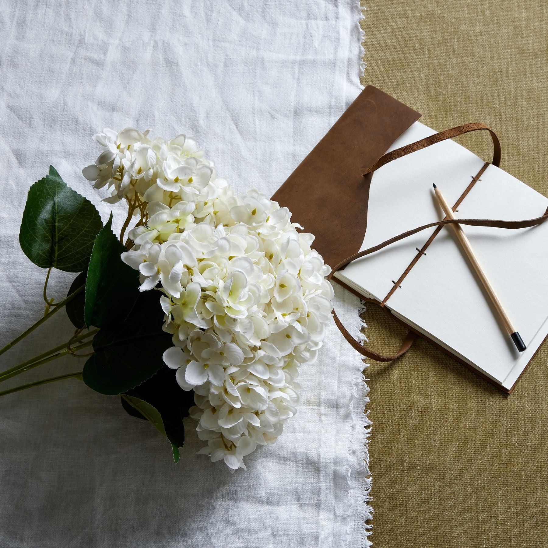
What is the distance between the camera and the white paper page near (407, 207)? 78.1cm
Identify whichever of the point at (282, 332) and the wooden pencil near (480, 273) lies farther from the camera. the wooden pencil near (480, 273)
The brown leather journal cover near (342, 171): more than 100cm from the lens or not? nope
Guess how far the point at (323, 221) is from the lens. 77.7cm
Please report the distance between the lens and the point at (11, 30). 83.3cm
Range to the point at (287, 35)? 83.8cm
